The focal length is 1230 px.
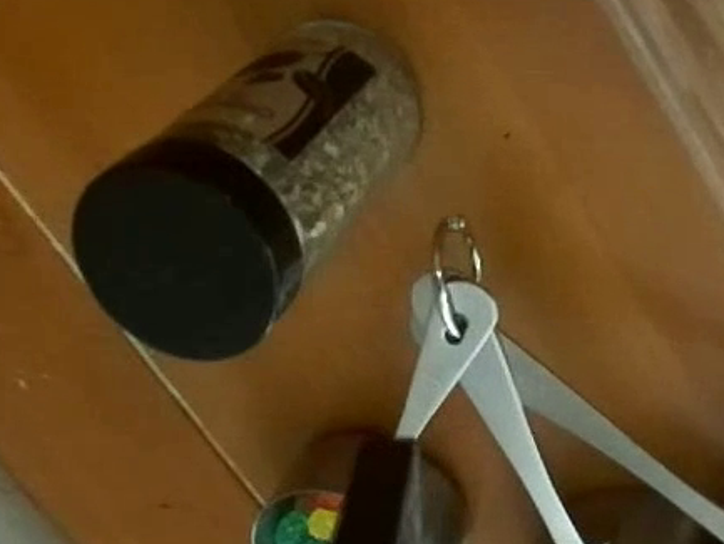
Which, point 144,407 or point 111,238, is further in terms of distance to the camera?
point 144,407

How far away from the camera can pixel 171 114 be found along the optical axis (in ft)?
1.117

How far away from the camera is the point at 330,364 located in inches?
14.23

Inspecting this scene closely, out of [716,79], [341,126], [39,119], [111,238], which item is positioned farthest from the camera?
[39,119]

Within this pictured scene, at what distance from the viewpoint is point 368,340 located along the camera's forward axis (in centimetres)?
35.2

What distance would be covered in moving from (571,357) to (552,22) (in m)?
0.093

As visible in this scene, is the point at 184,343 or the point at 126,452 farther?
the point at 126,452

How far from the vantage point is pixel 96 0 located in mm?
332

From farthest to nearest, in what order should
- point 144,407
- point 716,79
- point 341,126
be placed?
point 144,407 → point 341,126 → point 716,79

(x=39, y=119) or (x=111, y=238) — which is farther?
(x=39, y=119)

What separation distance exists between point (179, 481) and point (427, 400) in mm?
126

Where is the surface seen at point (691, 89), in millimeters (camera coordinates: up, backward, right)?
(35, -228, 63)

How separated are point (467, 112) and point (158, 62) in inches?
3.33

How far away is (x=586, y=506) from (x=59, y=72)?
0.187 m

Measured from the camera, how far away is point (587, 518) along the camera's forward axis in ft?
1.098

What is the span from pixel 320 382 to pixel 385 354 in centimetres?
2.5

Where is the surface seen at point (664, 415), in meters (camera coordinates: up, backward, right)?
(-0.039, -0.327, 0.083)

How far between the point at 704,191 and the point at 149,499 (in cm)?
21.7

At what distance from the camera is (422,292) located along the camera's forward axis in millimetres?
302

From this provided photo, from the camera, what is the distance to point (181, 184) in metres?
0.239

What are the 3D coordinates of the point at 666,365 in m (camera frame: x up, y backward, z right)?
(-0.025, -0.320, 0.081)

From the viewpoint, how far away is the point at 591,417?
0.299 meters

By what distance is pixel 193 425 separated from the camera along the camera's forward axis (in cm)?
39.2
